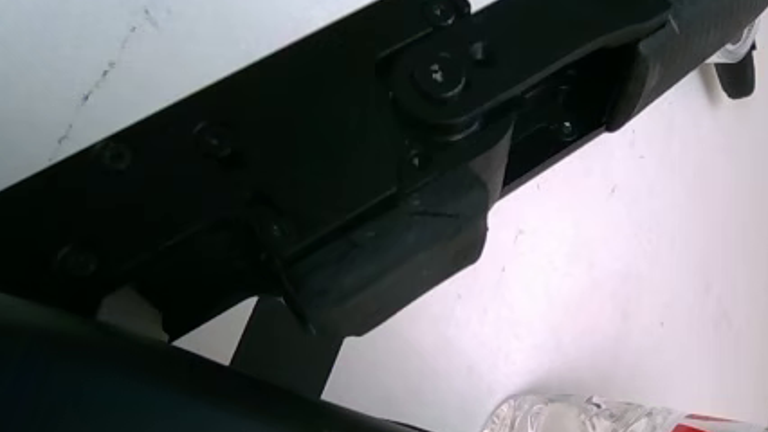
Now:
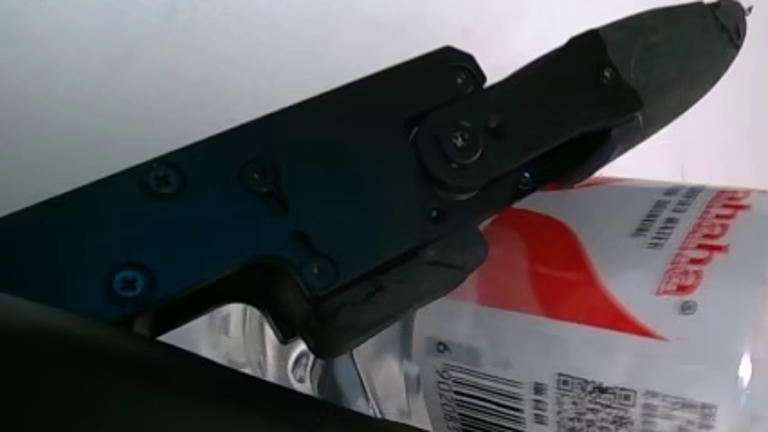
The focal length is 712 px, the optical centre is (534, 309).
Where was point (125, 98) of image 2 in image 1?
[478, 341]
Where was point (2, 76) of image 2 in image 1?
[442, 346]
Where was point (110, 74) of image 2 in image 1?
[474, 330]
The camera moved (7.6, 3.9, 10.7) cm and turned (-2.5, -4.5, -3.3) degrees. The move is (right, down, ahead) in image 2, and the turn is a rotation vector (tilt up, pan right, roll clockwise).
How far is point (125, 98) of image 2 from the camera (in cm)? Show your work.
Match in image 1: (478, 341)
Lens distortion: small
Without the rotation = (478, 341) rotated by (2.5, 4.5, 3.3) degrees = (533, 308)
Disparity in x = 533 - 125 = 408 px
Pixels from centre = 533 - 534 = -1 px
Depth = (focal length × move right - pixels from centre × move ahead) / disparity = (712 × 7.6 - (-1) × 10.7) / 408 = (5411.2 - (-10.7)) / 408 = 5421.9 / 408 = 13.3 cm
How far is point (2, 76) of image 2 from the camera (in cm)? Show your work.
Match in image 1: (442, 346)
Lens distortion: small
Without the rotation = (442, 346) rotated by (2.5, 4.5, 3.3) degrees = (497, 311)
Disparity in x = 497 - 2 = 495 px
Pixels from centre = 497 - 534 = -37 px
Depth = (focal length × move right - pixels from centre × move ahead) / disparity = (712 × 7.6 - (-37) × 10.7) / 495 = (5411.2 - (-395.9)) / 495 = 5807.1 / 495 = 11.7 cm
